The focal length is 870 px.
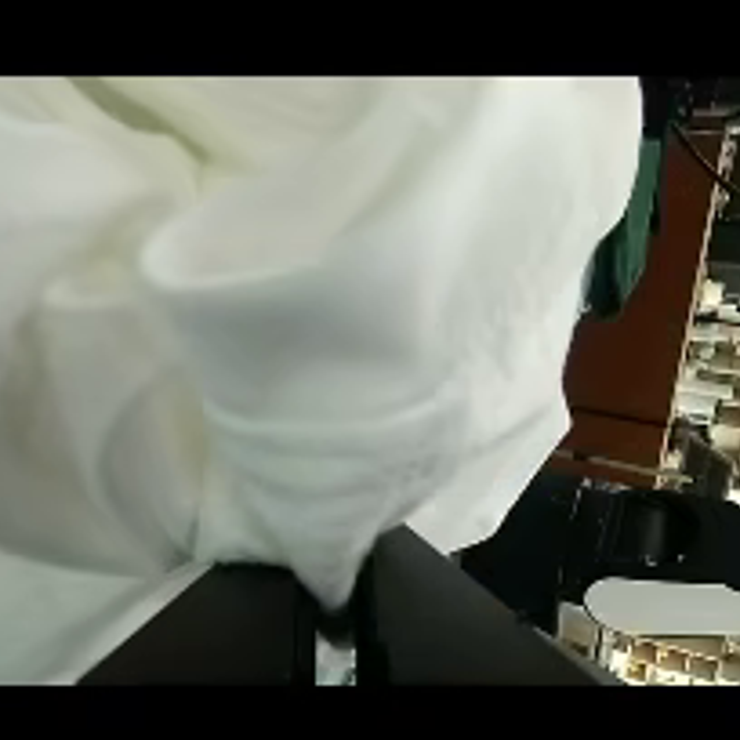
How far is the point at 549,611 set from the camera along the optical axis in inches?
23.38

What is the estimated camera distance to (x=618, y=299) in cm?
93.8

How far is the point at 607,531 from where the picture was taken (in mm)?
602

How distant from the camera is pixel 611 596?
23.34 inches

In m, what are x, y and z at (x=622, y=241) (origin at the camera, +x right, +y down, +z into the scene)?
(0.262, -0.134, 0.916)

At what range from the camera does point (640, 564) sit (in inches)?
23.42

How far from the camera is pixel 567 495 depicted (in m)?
0.614

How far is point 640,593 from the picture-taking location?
0.592 meters

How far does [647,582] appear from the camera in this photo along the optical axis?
1.936 feet

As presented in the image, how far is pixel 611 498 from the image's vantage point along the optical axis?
61.3 cm
